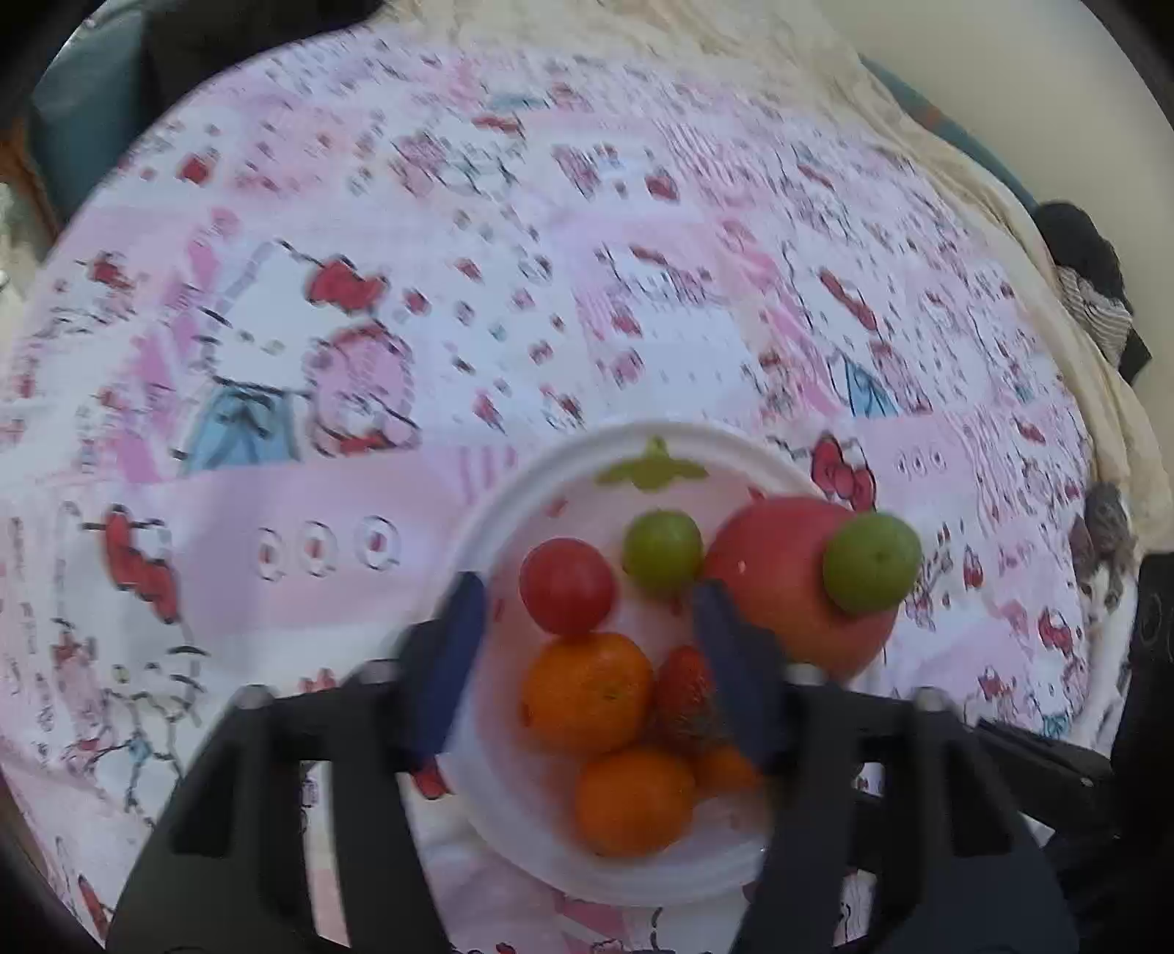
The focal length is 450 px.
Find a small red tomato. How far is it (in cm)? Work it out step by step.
Pixel: (567, 583)
Endpoints: (548, 540), (587, 633)
Size in the image = √((587 − 548)² + (633 − 540)²) = 101 px
Physical size ≈ 3.1 cm
Distance = focal length × physical size / size in the image = 450 × 3.1 / 101 = 13.8 cm
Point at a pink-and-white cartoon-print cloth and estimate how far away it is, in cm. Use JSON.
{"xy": [588, 257], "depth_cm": 22.6}
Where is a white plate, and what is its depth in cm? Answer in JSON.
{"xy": [513, 505], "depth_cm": 15.6}
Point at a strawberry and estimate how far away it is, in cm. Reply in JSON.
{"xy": [681, 688], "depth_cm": 12.9}
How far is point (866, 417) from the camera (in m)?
0.23
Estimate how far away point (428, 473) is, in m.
0.15
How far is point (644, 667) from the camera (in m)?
0.13
